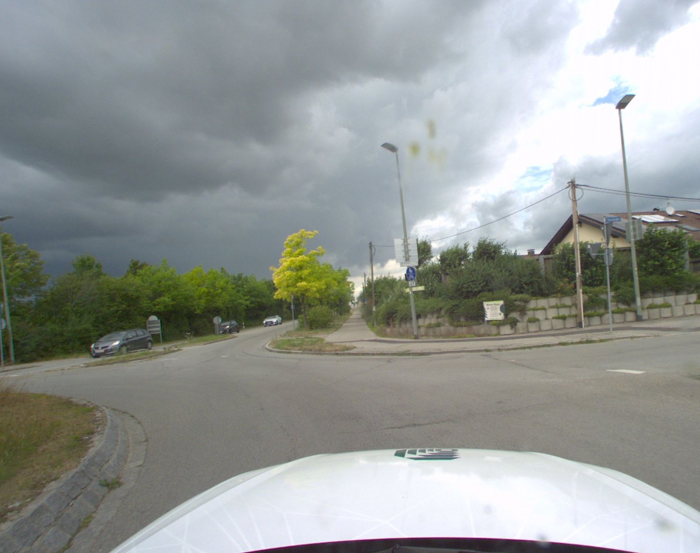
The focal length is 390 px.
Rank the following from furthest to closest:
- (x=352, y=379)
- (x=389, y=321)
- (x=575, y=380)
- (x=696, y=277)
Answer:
(x=389, y=321) > (x=696, y=277) > (x=352, y=379) > (x=575, y=380)

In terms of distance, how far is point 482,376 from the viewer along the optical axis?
23.6ft

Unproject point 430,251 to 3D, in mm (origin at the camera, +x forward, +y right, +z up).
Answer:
(23013, 4960, 1476)

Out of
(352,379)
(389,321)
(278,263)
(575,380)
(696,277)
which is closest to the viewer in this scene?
(575,380)

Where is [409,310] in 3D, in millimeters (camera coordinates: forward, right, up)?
(19022, 3043, -1658)

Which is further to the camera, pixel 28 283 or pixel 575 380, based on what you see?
pixel 28 283

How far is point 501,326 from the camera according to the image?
1385 centimetres

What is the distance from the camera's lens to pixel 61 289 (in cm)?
3236

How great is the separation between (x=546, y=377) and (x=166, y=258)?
1625 inches

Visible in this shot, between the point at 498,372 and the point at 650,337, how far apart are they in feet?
19.8

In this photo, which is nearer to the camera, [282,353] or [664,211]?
[282,353]

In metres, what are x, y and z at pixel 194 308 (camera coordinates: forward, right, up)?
(47.17, -16.60, -3.67)

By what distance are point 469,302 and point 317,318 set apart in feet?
63.3

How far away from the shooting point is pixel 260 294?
228ft

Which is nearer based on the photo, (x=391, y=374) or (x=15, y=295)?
(x=391, y=374)

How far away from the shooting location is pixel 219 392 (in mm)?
8592

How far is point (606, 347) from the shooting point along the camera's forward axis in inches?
352

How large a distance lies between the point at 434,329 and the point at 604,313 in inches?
278

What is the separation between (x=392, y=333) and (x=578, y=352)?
1094 centimetres

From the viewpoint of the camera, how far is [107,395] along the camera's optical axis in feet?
31.9

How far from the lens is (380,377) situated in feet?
27.1

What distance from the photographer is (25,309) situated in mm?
32422

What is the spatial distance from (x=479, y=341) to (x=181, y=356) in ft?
43.6
